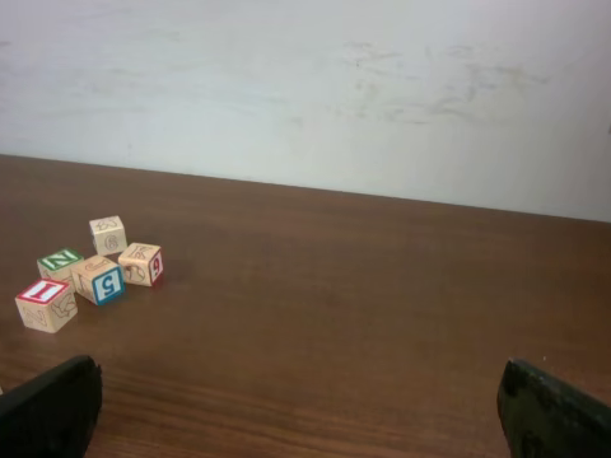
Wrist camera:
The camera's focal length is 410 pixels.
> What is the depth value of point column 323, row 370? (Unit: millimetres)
Roughly 326 millimetres.
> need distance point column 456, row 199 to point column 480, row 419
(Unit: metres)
0.389 metres or so.
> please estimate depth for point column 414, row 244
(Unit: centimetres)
About 51.8 centimetres from the camera.
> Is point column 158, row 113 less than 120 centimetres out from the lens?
Yes
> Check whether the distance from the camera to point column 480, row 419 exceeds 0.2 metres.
Yes
